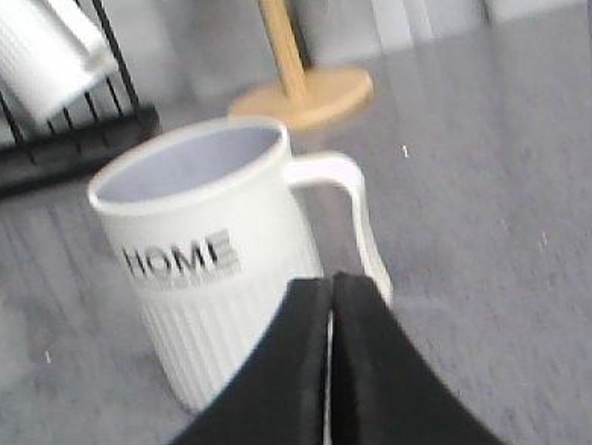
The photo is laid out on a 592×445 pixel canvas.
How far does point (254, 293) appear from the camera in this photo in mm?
290

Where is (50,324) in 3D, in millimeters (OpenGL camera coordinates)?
(-133, -55, -424)

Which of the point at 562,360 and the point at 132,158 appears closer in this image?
the point at 562,360

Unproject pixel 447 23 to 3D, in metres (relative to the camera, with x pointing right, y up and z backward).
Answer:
(0.157, 0.207, -0.759)

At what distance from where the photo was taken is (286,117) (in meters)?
0.619

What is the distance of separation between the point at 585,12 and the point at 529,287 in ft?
1.468

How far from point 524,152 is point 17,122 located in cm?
50.7

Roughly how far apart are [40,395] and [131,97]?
433mm

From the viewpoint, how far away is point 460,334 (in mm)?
319

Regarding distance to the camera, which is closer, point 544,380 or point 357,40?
point 544,380

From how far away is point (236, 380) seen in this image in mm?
86

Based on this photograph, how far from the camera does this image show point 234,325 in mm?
294

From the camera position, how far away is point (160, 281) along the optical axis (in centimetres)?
29.0

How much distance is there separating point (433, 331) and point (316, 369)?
0.247 meters

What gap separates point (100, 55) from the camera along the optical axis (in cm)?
61.2

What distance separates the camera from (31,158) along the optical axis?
68.3 cm

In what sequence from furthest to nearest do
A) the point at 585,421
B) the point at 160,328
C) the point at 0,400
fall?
the point at 0,400 → the point at 160,328 → the point at 585,421

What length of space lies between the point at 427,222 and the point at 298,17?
0.410 m

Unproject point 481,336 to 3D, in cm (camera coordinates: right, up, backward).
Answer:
(7.7, -4.7, -31.4)

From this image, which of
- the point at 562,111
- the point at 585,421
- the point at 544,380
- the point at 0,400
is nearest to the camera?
the point at 585,421

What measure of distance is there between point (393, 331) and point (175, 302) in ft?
0.683

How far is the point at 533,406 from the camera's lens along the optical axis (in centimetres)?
27.1

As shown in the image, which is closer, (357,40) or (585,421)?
(585,421)
